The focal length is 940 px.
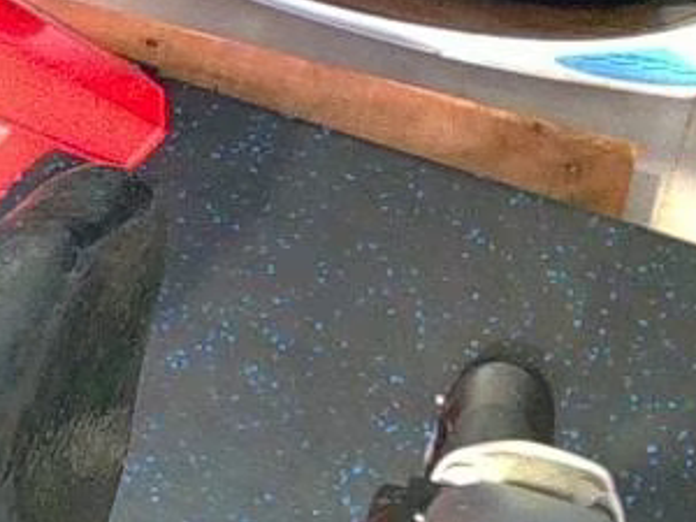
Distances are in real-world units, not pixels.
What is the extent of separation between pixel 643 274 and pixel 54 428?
58.0cm

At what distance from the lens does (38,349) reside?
0.214 feet

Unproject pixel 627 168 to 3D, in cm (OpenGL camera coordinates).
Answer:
(20.1, 6.8, -66.9)

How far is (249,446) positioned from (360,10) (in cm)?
29.3

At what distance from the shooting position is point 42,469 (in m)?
0.067

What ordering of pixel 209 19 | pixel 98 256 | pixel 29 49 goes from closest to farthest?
1. pixel 98 256
2. pixel 29 49
3. pixel 209 19

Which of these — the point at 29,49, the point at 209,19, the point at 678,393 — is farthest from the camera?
the point at 209,19

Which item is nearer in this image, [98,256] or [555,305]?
[98,256]

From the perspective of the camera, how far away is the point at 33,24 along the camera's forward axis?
496 mm

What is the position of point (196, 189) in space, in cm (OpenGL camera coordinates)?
(-10.4, 5.0, -63.2)

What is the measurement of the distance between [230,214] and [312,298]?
3.11 inches

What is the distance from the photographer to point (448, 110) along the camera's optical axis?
682 millimetres

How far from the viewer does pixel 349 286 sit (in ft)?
2.034

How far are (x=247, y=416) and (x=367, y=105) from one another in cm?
24.1

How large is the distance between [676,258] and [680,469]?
0.437 ft

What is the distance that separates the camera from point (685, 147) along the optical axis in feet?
2.480

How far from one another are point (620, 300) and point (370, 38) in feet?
1.006

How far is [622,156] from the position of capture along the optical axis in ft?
2.196

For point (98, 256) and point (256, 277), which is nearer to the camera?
point (98, 256)

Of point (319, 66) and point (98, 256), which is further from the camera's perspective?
point (319, 66)

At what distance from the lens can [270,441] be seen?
622 mm

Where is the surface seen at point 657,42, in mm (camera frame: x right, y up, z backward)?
(162, 114, -479)

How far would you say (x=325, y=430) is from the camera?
61.9 centimetres
